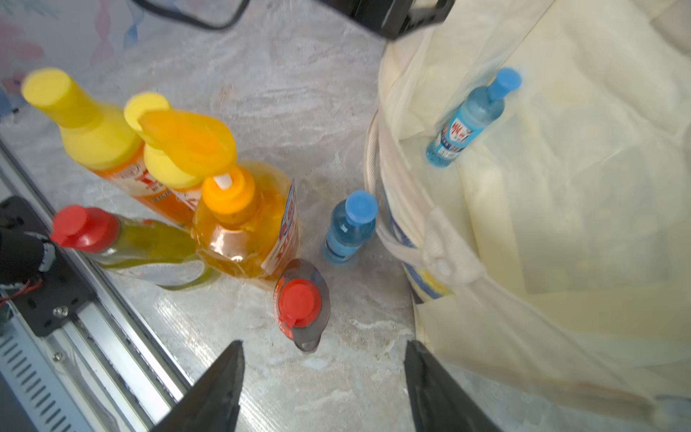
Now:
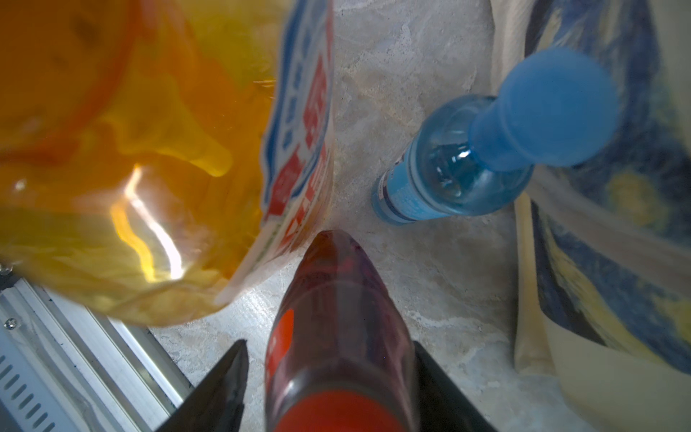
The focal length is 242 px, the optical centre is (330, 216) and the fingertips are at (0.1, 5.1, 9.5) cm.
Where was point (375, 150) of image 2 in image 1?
[323, 221]
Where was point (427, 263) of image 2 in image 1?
[359, 287]
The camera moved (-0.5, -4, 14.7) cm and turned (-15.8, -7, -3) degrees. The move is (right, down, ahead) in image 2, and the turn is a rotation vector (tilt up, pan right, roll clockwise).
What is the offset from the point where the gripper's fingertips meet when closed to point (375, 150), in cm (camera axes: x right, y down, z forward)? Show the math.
Same point in image 1: (323, 221)
Lens distortion: small
Corrected for the turn = (323, 221) rotated by (15.8, 7, 3) degrees = (355, 153)
Shift in x = 355 - 375 = -20 px
Pixels from centre = 355 - 330 = 25 px
Depth = (focal length * move right - pixels from centre * move ahead) / shift = (242 * (-0.5) - 25 * 14.7) / (-20) = (-121 - 367.5) / (-20) = -488.5 / (-20) = 24.4 cm
Right of the camera: about 4.6 cm
Down from the camera: about -6.2 cm
Offset = (right, down, depth) - fingertips = (4.6, -6.2, 24.4) - (0.1, 5.1, 9.5) = (4.5, -11.3, 14.9) cm
Between the fingers? no
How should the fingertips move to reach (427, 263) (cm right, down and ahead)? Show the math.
Same point in image 1: (359, 287)
Lens distortion: small, but non-square pixels can throw off triangulation
Depth by eye: about 22.8 cm
Right of the camera: about 9.2 cm
Down from the camera: about 4.1 cm
Offset = (right, down, depth) - fingertips = (9.2, 4.1, 22.8) - (0.1, 5.1, 9.5) = (9.1, -1.0, 13.3) cm
Between the fingers? no
